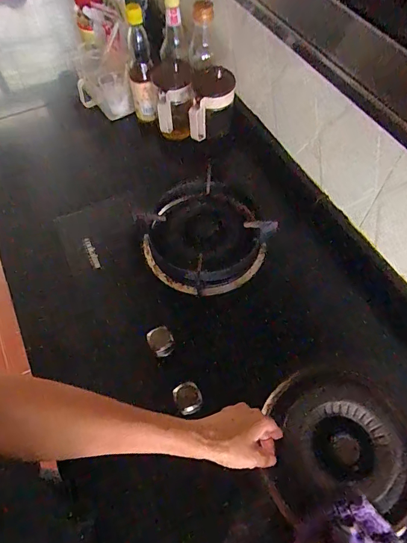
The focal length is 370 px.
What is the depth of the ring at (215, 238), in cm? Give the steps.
Opposite edges: (160, 199), (252, 277)
Physical size ≈ 21.9 cm
Size in the image = sqrt((252 - 160)^2 + (277 - 199)^2) = 121 px
Depth = focal length * physical size / size in the image = 370 * 21.9 / 121 = 67.0 cm
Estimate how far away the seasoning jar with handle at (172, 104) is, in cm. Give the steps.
Opposite edges: (169, 58), (177, 140)
Physical size ≈ 18.0 cm
Size in the image = sqrt((177 - 169)^2 + (140 - 58)^2) = 82 px
Depth = focal length * physical size / size in the image = 370 * 18.0 / 82 = 81.2 cm
